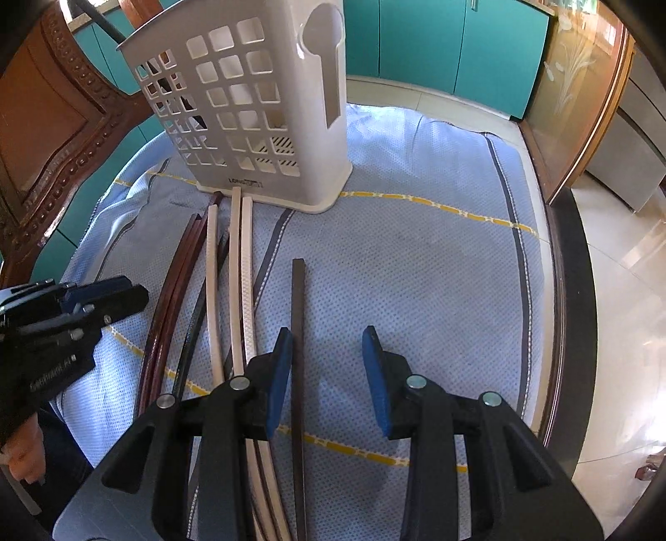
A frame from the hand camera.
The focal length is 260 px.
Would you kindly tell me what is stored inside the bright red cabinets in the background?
The cabinets are teal, not red, and they're closed.
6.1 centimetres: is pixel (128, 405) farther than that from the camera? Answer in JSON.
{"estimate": true}
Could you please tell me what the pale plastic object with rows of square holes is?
It is a plastic basket with an open handle in its side.
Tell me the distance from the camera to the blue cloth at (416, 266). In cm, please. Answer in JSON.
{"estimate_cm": 14.4}
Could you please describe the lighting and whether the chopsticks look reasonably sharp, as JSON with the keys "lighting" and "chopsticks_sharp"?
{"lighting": "bright", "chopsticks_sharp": true}
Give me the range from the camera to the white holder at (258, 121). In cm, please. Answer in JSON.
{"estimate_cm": 11.7}
